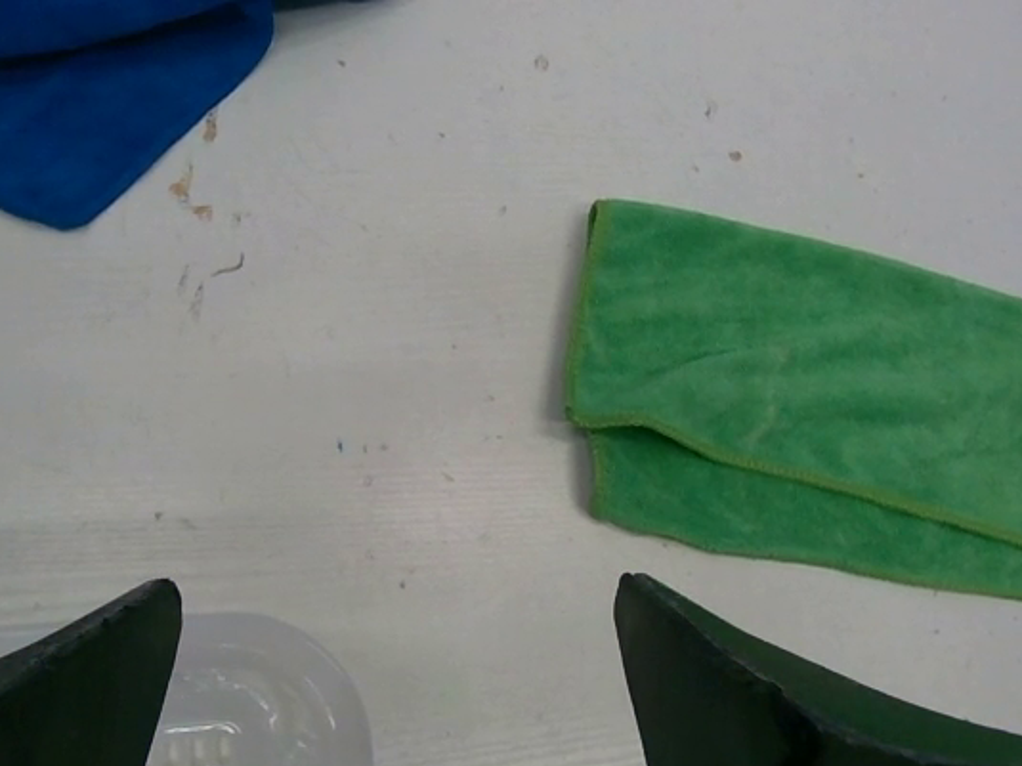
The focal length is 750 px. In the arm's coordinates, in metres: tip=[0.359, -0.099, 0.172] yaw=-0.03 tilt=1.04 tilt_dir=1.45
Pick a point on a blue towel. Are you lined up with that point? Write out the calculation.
Blue towel: pixel (42, 104)
Going straight down, the gripper lands at: (356, 598)
Offset right in the picture ~ -0.137 m
Offset up in the picture ~ 0.203 m
Picture right, in the arm's axes = (cos(yaw), sin(yaw)) = (cos(-0.03), sin(-0.03)) = (1.000, -0.030)
Picture up, in the arm's axes = (-sin(yaw), cos(yaw)) = (0.030, 1.000)
Move = offset right * picture right + offset up * picture up = -0.137 * (1.000, -0.030) + 0.203 * (0.030, 1.000) = (-0.131, 0.207) m
Goal = tip + move = (0.359, -0.099) + (-0.131, 0.207) = (0.228, 0.108) m
Length of the move = sqrt((-0.131)**2 + 0.207**2) = 0.245 m
Lined up (within 0.02 m)? 0.245 >= 0.02, so no
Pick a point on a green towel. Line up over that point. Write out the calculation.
Green towel: pixel (786, 396)
Going straight down, the gripper lands at: (356, 598)
Offset right in the picture ~ 0.197 m
Offset up in the picture ~ 0.094 m
Picture right, in the arm's axes = (cos(yaw), sin(yaw)) = (cos(-0.03), sin(-0.03)) = (1.000, -0.030)
Picture up, in the arm's axes = (-sin(yaw), cos(yaw)) = (0.030, 1.000)
Move = offset right * picture right + offset up * picture up = 0.197 * (1.000, -0.030) + 0.094 * (0.030, 1.000) = (0.200, 0.088) m
Goal = tip + move = (0.359, -0.099) + (0.200, 0.088) = (0.559, -0.011) m
Length of the move = sqrt(0.200**2 + 0.088**2) = 0.219 m
Lined up already (within 0.02 m)? 0.219 >= 0.02, so no
